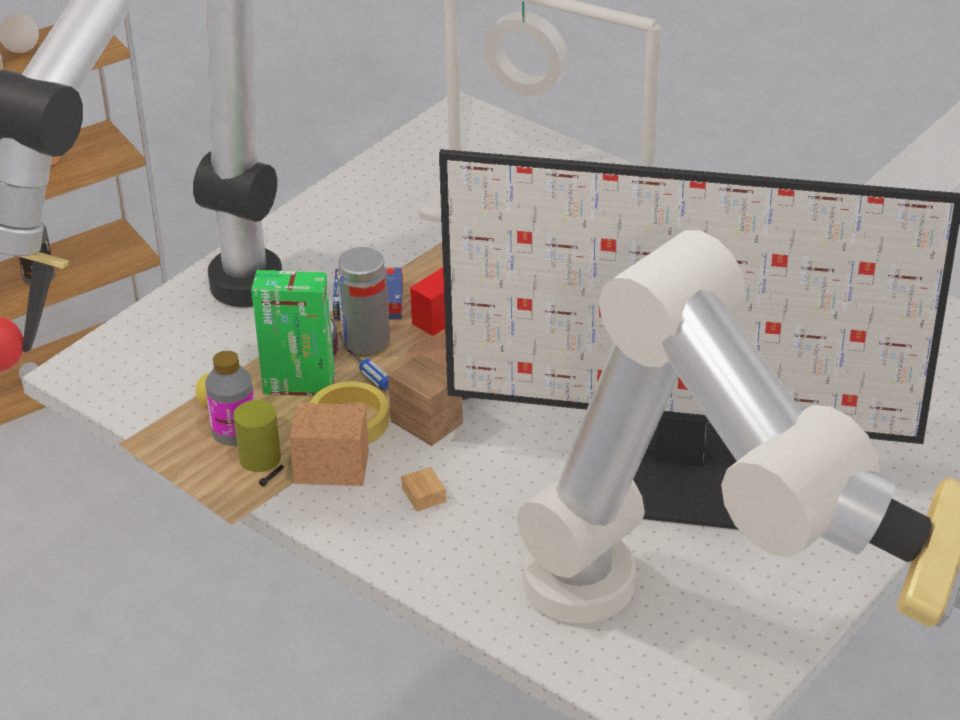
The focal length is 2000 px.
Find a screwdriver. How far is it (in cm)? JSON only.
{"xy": [372, 372], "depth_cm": 245.2}
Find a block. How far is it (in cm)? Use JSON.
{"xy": [423, 489], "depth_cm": 228.5}
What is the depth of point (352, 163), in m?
2.842
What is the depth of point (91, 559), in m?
3.416
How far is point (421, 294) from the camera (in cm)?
250.6
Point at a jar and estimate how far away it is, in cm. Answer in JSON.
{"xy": [363, 300], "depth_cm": 244.5}
